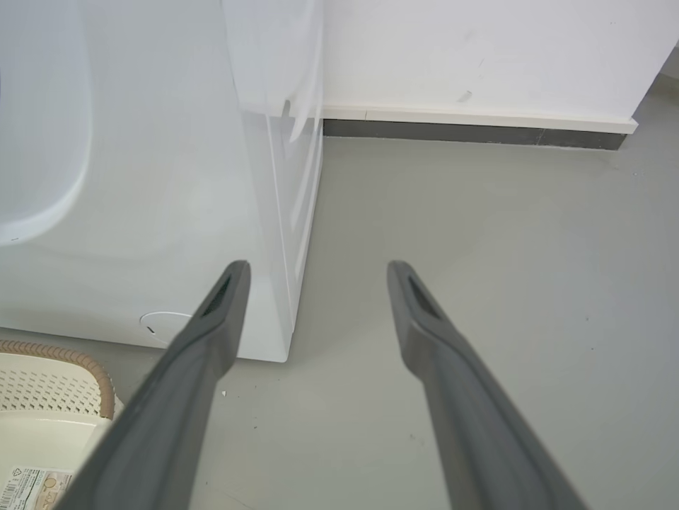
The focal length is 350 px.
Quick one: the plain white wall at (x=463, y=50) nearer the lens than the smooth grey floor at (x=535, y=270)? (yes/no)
No.

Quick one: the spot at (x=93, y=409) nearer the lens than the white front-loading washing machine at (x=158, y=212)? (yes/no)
No.

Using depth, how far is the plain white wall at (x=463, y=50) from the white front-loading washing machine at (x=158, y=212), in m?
0.700 m.

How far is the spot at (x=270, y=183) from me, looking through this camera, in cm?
27.3 cm.

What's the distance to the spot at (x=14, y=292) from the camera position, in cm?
35.9 cm.

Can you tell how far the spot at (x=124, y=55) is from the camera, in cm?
16.0 cm.

